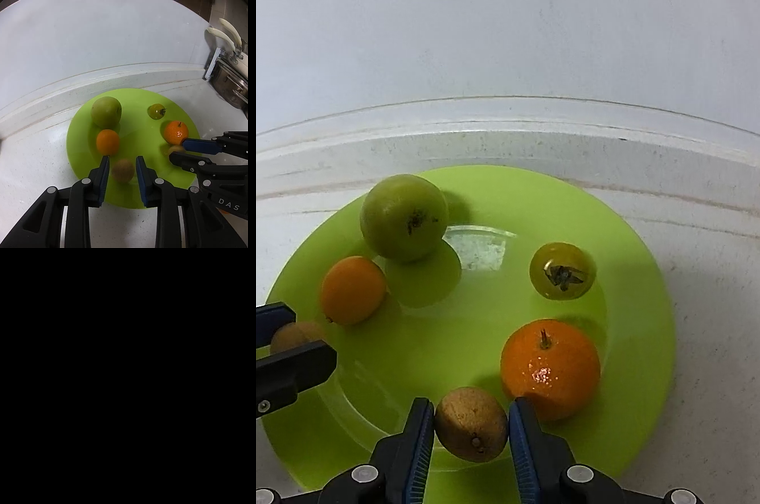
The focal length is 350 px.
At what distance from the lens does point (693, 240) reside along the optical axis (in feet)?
0.720

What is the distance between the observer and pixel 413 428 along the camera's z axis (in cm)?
9.0

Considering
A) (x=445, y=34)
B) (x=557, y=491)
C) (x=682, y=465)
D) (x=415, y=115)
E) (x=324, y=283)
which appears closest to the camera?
(x=557, y=491)

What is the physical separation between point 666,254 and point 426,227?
0.148m

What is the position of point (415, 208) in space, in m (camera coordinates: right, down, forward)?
(-0.047, -0.024, 0.178)

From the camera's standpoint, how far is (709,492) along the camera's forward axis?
0.375 ft

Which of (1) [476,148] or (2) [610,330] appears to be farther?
(1) [476,148]

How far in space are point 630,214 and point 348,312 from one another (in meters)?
0.190

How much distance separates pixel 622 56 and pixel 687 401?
0.665ft

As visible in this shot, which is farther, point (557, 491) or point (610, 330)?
point (610, 330)

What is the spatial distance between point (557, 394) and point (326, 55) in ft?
0.846

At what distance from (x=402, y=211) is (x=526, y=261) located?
2.91 inches

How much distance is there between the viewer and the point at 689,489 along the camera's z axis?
4.61 inches

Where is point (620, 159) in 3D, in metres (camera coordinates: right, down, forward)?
(0.079, -0.067, 0.234)

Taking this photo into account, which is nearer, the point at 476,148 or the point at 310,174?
the point at 476,148

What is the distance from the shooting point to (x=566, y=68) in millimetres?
206

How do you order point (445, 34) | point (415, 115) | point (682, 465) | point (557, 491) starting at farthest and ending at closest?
point (415, 115) > point (445, 34) > point (682, 465) > point (557, 491)

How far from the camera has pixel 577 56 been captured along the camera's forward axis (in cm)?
19.7

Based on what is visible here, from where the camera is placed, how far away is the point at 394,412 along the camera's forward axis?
14.4 centimetres

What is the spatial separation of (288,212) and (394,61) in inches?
6.22

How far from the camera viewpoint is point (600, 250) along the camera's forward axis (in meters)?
0.191

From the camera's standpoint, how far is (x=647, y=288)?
6.65 inches

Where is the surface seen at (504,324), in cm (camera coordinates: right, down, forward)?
(-0.2, 3.6, 17.5)
